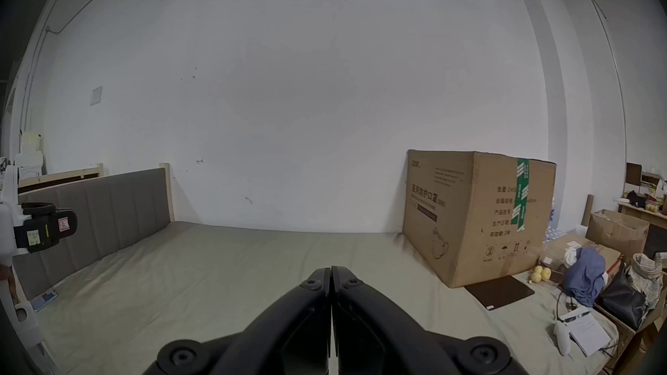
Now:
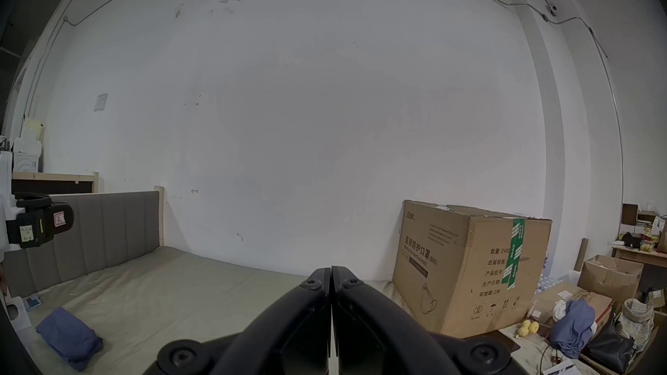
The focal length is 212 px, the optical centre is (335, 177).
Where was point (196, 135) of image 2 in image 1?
[196, 106]
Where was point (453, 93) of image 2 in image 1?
[449, 44]
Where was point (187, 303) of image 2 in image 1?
[201, 268]
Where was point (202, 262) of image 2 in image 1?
[213, 230]
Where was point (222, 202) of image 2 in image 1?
[228, 168]
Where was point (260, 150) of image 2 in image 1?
[261, 112]
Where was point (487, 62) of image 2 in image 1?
[481, 15]
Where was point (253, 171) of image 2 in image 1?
[256, 133]
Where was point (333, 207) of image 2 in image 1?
[338, 160]
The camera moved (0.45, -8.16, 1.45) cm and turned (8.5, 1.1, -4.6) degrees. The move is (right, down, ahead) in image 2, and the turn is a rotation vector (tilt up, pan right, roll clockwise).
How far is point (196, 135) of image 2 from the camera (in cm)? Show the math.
Same point in image 1: (196, 106)
Lens distortion: too large to triangulate
Estimated depth ≈ 112.4 cm
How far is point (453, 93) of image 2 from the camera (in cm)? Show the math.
Same point in image 1: (449, 44)
Lens distortion: too large to triangulate
Estimated depth ≈ 121.0 cm
